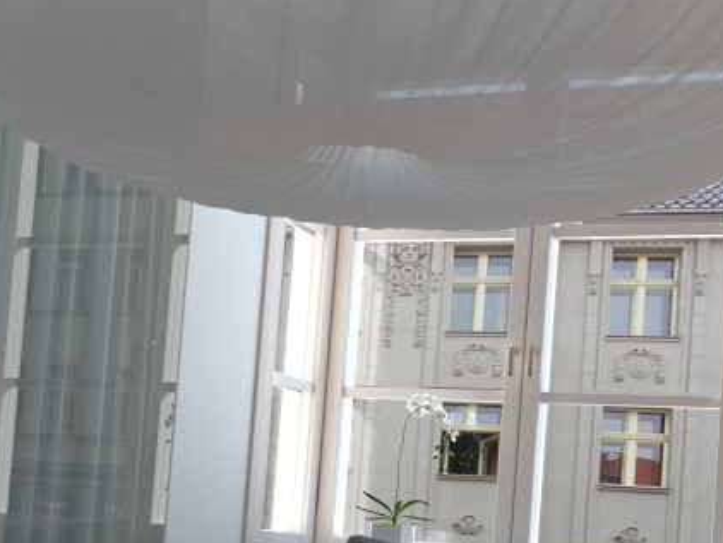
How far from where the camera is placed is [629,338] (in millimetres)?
62229

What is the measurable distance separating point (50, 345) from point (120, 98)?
1.54 meters

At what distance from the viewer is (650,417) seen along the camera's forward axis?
6117 cm

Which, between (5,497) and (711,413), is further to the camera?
(711,413)

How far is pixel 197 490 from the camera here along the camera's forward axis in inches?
170

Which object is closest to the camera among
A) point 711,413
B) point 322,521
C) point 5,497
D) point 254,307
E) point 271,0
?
point 271,0

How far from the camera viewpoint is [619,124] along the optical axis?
224cm

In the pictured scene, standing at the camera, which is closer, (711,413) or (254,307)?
(254,307)

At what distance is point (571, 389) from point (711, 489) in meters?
7.31

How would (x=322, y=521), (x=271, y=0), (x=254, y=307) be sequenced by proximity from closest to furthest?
1. (x=271, y=0)
2. (x=254, y=307)
3. (x=322, y=521)

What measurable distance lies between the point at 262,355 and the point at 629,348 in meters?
58.7

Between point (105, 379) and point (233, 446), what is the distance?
717mm

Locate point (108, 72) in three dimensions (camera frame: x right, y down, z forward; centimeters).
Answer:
(-36, -28, 221)

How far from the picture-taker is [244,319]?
4593mm

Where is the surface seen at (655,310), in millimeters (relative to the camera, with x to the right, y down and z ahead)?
(11947, 1628, 61931)

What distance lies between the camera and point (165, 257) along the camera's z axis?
4189 mm

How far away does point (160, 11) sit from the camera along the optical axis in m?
2.04

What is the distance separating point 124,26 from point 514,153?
0.62m

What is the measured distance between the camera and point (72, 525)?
12.3 feet

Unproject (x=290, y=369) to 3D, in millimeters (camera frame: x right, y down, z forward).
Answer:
(-1840, 2532, 39250)

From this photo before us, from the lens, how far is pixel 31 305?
143 inches

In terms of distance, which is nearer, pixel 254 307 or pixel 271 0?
pixel 271 0

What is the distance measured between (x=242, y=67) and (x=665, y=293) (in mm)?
61031
